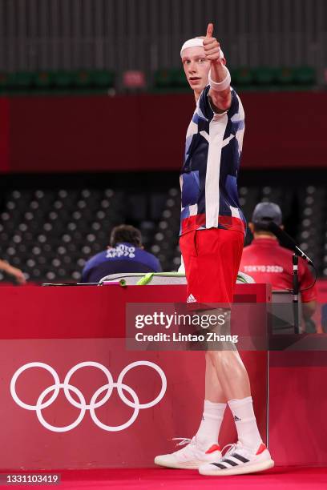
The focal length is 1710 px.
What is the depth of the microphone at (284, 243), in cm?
849.2
